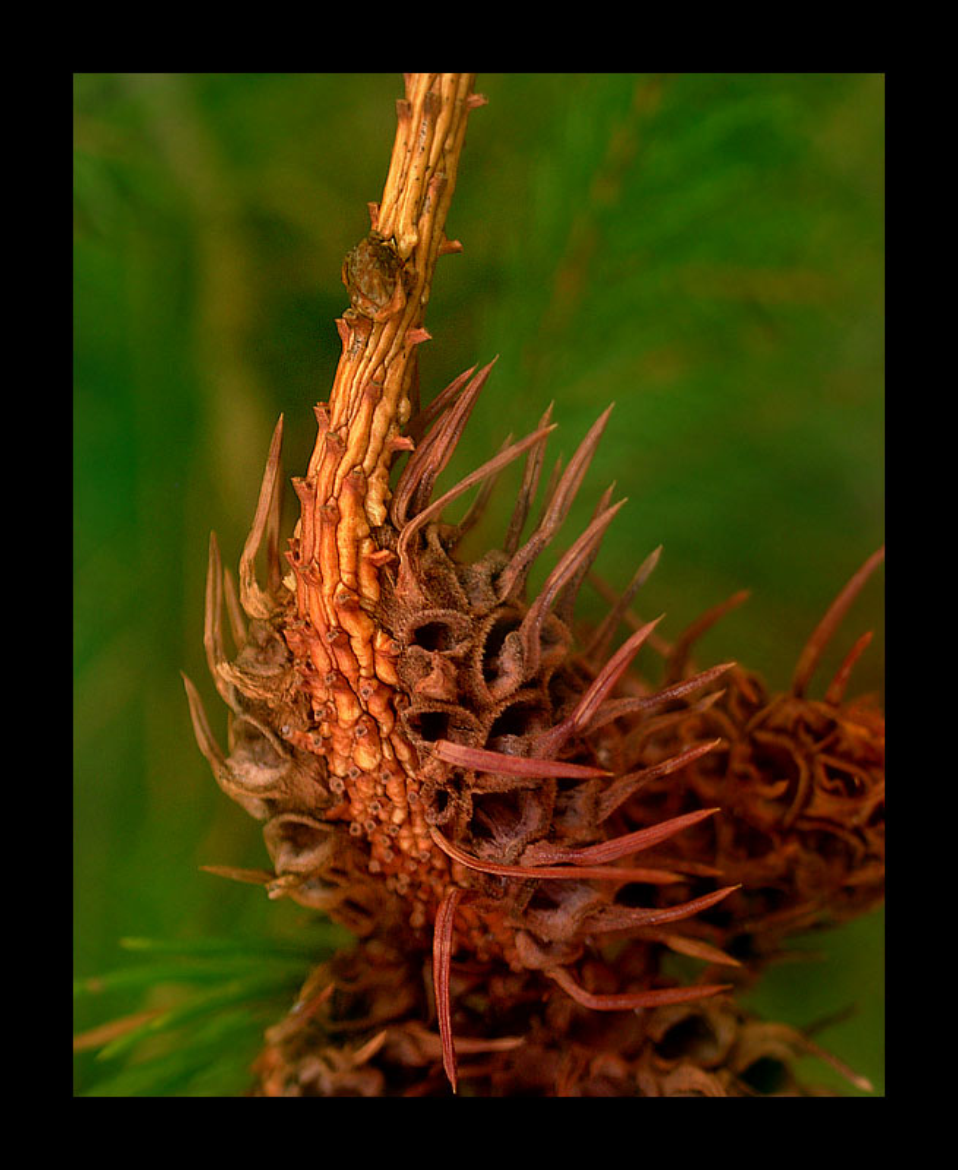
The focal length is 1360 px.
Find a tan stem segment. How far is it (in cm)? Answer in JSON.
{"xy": [361, 471], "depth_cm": 5.3}
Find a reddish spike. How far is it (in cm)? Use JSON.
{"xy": [557, 869], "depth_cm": 5.5}
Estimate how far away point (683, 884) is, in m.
0.064
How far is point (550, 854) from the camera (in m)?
0.055
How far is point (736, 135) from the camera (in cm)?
7.2
